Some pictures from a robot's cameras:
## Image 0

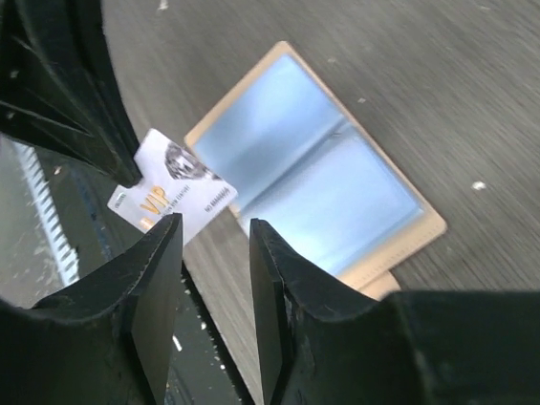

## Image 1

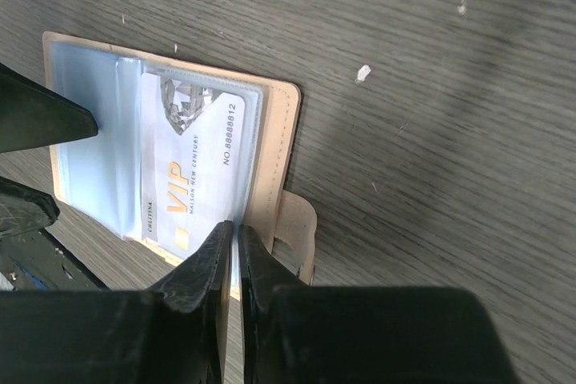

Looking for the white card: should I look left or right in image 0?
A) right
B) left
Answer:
B
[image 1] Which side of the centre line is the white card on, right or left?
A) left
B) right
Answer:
A
